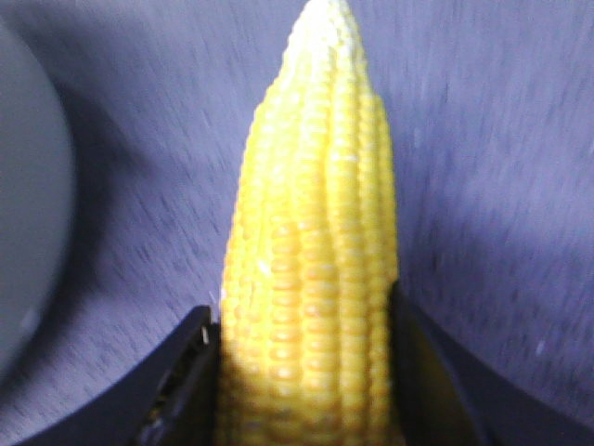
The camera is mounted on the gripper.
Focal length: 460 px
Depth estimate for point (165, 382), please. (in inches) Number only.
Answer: 3.0
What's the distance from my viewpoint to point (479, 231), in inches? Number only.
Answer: 8.1
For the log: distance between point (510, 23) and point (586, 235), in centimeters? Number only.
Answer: 11.2
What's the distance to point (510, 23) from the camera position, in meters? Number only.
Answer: 0.233
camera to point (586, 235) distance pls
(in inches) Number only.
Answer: 7.8
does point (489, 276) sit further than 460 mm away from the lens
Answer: No.
